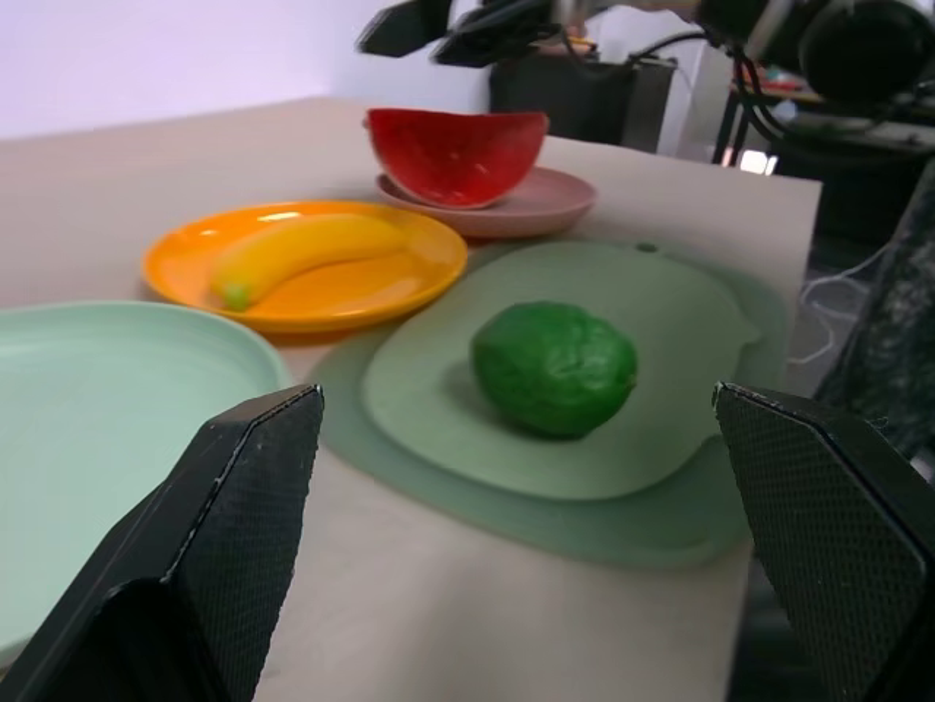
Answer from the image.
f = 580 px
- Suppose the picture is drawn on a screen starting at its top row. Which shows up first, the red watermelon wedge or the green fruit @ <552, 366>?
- the red watermelon wedge
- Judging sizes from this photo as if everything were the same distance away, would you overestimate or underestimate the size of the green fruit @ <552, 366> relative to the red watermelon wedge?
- overestimate
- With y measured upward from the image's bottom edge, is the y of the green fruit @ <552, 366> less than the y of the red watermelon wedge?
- yes
